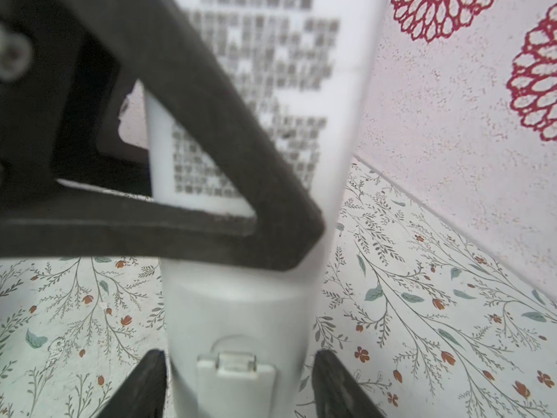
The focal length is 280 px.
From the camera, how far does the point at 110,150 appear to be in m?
0.080

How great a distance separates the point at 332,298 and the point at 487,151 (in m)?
0.385

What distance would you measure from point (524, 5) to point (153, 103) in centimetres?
61.8

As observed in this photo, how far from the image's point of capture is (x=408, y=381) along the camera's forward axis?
326 millimetres

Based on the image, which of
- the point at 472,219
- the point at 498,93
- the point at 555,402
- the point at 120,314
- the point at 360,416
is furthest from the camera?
the point at 472,219

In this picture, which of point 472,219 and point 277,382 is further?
point 472,219

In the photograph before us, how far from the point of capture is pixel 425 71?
58.7cm

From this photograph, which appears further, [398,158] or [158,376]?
[398,158]

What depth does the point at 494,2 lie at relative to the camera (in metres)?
0.487

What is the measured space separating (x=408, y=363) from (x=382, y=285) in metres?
0.101

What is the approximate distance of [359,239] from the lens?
485 mm

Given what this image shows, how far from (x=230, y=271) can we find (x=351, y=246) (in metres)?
0.418

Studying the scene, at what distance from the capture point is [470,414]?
316 mm

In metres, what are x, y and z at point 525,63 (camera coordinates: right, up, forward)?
(0.368, 0.206, 0.474)

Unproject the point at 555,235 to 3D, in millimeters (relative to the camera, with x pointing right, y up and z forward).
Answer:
(421, -38, 492)

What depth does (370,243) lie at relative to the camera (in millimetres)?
483

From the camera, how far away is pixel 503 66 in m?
0.495

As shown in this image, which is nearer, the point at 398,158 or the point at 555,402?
the point at 555,402

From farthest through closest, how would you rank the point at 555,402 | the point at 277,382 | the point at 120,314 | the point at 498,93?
the point at 498,93
the point at 555,402
the point at 120,314
the point at 277,382

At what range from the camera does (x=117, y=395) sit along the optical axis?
0.067m

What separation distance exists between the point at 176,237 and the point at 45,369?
0.315 m

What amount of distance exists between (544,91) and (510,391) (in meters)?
0.394

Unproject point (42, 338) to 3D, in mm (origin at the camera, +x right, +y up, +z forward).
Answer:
(-252, -130, 264)
